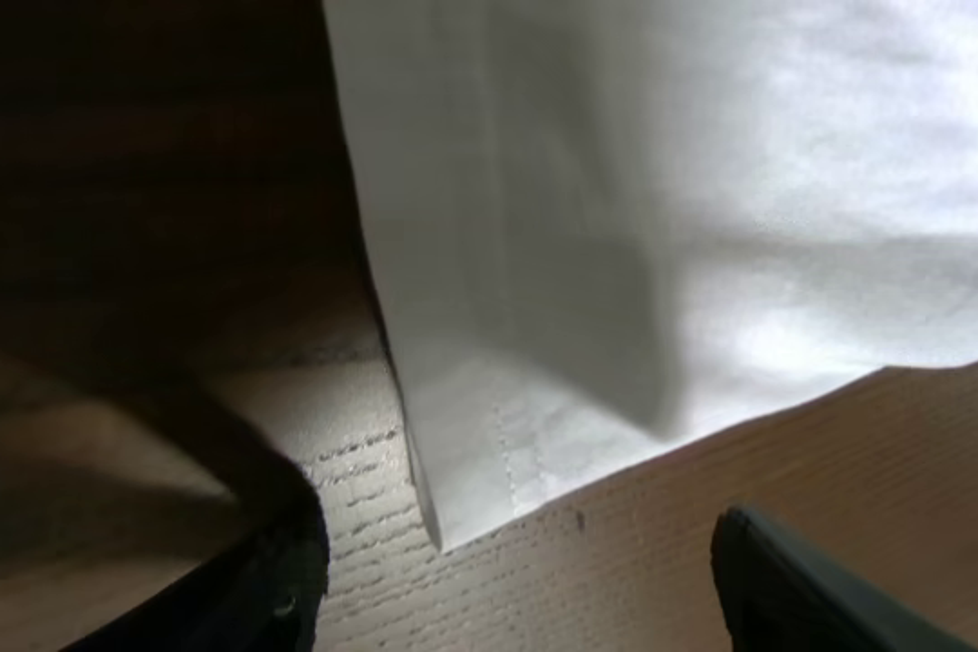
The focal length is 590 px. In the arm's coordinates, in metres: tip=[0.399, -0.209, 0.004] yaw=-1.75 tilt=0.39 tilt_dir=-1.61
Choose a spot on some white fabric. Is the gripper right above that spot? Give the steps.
White fabric: pixel (719, 201)
Spot straight below the gripper: (497, 498)
Offset right in the picture: about 0.039 m
Offset up in the picture: about 0.050 m
Picture right, in the arm's axes = (cos(yaw), sin(yaw)) = (cos(-1.75), sin(-1.75)) = (-0.178, -0.984)
Picture up, in the arm's axes = (-sin(yaw), cos(yaw)) = (0.984, -0.178)
Move = offset right * picture right + offset up * picture up = 0.039 * (-0.178, -0.984) + 0.050 * (0.984, -0.178) = (0.042, -0.047) m
Target = tip + move = (0.399, -0.209) + (0.042, -0.047) = (0.441, -0.256) m
Length of the move = sqrt(0.042^2 + (-0.047)^2) = 0.063 m
Lined up (within 0.02 m)? 0.063 >= 0.02, so no
